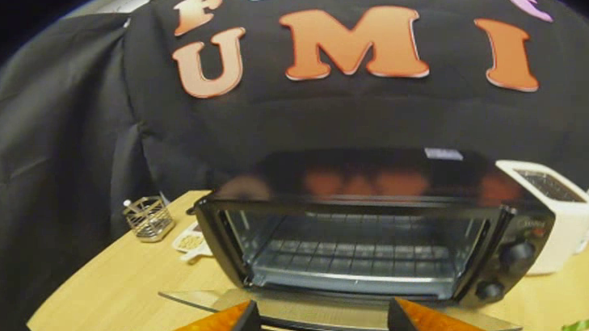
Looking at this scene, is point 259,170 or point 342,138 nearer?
point 259,170

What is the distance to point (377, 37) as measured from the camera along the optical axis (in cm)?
57.9

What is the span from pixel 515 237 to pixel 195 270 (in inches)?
19.74

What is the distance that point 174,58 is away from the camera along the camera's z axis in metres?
0.823

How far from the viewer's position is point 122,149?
101.9 cm

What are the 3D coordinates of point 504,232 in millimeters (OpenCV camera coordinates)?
(179, 57, 167)

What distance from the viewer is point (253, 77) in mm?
755

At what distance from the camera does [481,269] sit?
18.8 centimetres

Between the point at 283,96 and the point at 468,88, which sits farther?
the point at 283,96

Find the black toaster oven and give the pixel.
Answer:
[366, 236]

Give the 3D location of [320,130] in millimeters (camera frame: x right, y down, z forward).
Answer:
(71, -117, 750)

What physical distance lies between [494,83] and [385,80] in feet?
0.960

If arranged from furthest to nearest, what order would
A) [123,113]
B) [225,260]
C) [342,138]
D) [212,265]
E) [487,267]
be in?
[123,113]
[342,138]
[212,265]
[225,260]
[487,267]

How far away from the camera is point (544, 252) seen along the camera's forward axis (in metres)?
0.212

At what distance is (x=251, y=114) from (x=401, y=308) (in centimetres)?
77.7

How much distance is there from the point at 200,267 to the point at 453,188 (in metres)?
0.450

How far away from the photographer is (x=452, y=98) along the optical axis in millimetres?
571

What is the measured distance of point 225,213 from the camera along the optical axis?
29.4 centimetres
